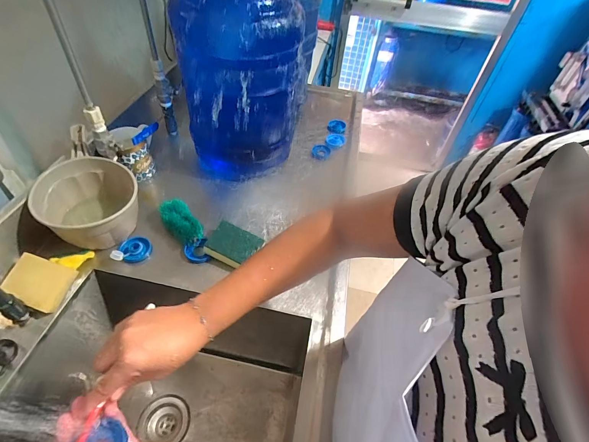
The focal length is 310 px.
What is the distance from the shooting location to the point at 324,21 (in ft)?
5.274

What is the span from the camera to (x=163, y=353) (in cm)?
32.3

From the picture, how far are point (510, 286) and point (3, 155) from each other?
762 millimetres

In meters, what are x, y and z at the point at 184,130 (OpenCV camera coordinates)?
(-0.305, -0.252, 0.852)

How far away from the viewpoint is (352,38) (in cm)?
250.5

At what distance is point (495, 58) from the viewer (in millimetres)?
1728

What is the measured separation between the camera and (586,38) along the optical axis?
151.4 centimetres

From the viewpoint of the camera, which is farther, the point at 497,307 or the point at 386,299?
the point at 386,299

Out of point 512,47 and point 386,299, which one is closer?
point 386,299

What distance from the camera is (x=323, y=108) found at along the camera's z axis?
3.180 feet

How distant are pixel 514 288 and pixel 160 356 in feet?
1.067

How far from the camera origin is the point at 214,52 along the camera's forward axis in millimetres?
536

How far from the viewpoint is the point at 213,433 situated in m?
0.718

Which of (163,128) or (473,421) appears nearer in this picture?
(473,421)

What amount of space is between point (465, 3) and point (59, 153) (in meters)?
1.971

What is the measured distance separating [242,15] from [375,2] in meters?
1.374

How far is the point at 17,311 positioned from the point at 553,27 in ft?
7.424

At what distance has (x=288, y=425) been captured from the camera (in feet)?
2.490

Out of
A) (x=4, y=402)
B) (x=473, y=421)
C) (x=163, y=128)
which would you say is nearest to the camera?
(x=473, y=421)

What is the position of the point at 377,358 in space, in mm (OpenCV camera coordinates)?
(82, 136, 303)

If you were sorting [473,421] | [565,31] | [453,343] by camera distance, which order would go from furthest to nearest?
[565,31] → [453,343] → [473,421]

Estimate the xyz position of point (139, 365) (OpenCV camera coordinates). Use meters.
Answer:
(-0.159, 0.149, 0.313)

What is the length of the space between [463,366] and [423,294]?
0.073 m
